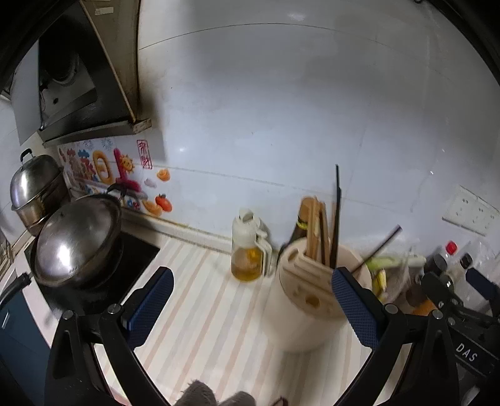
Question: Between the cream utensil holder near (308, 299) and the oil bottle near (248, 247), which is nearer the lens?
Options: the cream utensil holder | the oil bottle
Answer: the cream utensil holder

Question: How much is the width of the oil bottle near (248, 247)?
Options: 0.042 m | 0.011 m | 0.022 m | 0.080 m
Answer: 0.080 m

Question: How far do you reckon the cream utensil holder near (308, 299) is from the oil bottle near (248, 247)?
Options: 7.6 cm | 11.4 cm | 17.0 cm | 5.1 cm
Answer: 17.0 cm

